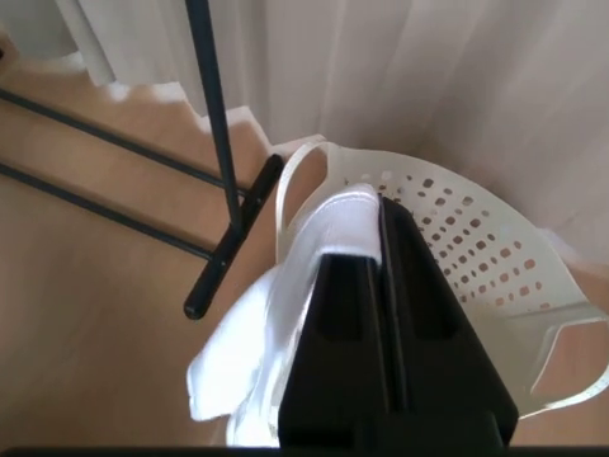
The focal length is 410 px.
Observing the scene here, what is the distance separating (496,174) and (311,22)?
0.460m

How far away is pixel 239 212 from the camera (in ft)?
2.643

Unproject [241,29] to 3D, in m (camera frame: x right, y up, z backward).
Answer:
(-0.117, 0.377, -0.788)

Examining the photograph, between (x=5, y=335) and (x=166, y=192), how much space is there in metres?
0.375

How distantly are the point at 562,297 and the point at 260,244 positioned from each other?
55.4cm

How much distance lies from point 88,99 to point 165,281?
497 millimetres

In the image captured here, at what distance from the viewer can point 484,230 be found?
2.098 feet

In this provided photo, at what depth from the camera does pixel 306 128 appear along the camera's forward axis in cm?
94.5

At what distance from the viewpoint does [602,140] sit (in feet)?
2.043

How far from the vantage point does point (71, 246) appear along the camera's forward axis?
0.825 metres

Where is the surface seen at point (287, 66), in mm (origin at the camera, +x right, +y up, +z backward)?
(-30, 306, -780)

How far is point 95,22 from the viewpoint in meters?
0.849

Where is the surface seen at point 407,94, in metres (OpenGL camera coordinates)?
(0.191, 0.244, -0.734)

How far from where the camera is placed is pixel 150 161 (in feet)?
3.038

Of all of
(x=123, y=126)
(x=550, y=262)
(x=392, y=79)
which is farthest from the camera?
(x=123, y=126)

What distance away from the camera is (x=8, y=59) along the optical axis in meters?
1.021

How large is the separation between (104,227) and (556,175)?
0.883m

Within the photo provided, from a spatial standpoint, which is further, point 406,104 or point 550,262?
point 406,104

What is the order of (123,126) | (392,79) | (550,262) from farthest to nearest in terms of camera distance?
(123,126) > (392,79) > (550,262)

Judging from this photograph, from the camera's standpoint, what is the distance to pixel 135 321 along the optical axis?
2.521 feet

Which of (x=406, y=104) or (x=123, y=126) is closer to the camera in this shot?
(x=406, y=104)

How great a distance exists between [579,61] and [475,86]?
153mm

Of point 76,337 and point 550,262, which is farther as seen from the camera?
point 76,337
